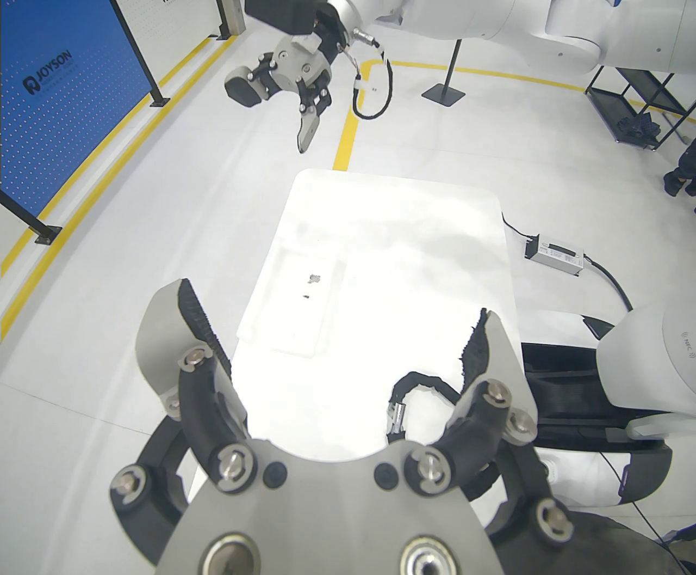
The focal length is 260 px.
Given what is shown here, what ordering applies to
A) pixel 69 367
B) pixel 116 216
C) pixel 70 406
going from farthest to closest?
pixel 116 216
pixel 69 367
pixel 70 406

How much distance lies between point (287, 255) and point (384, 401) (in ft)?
1.281

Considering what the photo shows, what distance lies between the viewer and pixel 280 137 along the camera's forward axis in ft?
6.264

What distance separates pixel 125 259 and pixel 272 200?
90.2 cm

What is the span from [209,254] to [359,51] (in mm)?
2734

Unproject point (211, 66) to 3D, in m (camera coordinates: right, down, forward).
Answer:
(-1.254, -2.331, 2.538)

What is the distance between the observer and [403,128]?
6.455 ft

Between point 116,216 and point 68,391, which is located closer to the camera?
point 68,391

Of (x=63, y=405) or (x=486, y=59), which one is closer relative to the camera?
(x=63, y=405)

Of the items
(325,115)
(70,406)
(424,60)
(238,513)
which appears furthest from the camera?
(424,60)

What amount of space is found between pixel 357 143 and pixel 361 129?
184 millimetres

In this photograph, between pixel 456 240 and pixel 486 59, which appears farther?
pixel 486 59

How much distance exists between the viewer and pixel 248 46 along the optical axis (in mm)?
2740

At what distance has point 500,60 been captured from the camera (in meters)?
2.482

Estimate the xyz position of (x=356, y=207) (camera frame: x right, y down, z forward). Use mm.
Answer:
(65, -237, 726)

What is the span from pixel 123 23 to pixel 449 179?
265.4 cm

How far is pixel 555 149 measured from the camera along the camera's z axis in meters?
1.833

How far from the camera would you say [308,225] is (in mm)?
699

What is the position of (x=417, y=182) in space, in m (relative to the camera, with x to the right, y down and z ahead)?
(0.250, -0.327, 0.766)

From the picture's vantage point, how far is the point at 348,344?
21.61 inches

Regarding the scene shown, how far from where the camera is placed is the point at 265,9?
0.225 metres

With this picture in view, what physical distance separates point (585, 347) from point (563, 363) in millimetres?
87

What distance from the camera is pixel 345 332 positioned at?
56.1 cm
